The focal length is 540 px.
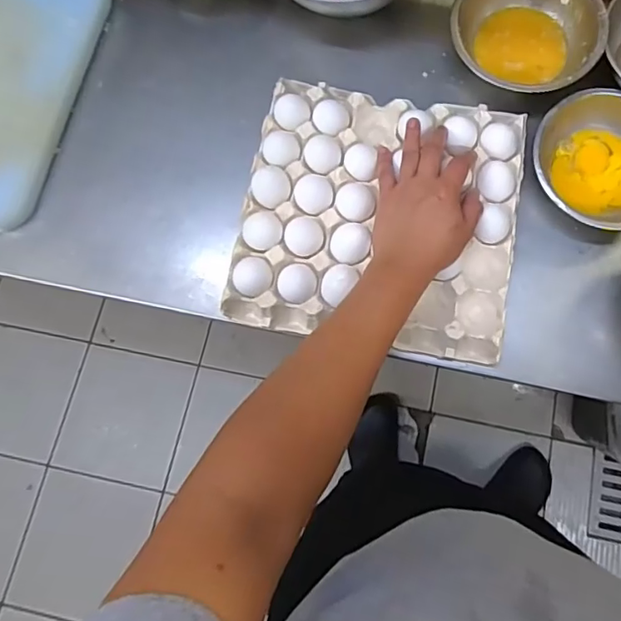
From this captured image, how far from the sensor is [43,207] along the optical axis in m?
0.68

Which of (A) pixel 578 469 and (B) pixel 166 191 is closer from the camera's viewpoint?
(B) pixel 166 191

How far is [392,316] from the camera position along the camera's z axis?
470 millimetres

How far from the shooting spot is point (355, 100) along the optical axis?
22.94 inches

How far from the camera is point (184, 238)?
0.66m

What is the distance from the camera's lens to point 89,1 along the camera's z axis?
68.4cm

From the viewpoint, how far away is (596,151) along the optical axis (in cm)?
55.6

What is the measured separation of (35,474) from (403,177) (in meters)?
1.46

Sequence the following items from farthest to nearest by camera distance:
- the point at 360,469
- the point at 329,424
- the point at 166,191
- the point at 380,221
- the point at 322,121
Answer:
the point at 360,469, the point at 166,191, the point at 322,121, the point at 380,221, the point at 329,424

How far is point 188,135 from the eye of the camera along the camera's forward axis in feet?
2.23

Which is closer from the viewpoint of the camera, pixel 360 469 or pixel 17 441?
pixel 360 469

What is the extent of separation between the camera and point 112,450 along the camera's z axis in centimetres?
158.8

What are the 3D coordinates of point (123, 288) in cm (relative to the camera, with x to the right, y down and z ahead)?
(-20.6, -3.2, 65.8)

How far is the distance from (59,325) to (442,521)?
4.686 feet

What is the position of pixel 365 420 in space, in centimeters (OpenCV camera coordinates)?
(14.4, 25.6, 137.8)

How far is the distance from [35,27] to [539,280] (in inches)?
25.93

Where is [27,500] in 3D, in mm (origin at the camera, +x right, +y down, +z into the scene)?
(-701, 458, 1627)

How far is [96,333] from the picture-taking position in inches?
63.72

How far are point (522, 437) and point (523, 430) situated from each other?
1.6 cm

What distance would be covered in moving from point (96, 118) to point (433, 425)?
1067 millimetres

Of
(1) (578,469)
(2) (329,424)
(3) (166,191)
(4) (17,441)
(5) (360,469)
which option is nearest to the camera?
(2) (329,424)

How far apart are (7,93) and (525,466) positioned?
1286mm

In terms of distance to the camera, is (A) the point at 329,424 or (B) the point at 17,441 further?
(B) the point at 17,441
